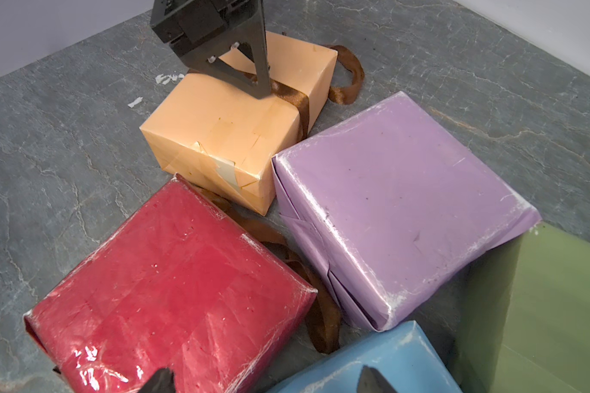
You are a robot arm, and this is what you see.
[request] Suppose the arm on whichever side of the frame is closer handles the lilac box at x=394, y=207. Is that the right-side arm?
[reply] Yes.
[request] Where should a robot be, right or left of the lilac box at x=394, y=207, to pull it away from the side edge of the picture it's nearest?
[reply] Left.
[request] Suppose the red box at x=182, y=297 moved straight down the image without any sideways drift. Would it end up in the right half of the frame?
[reply] No.
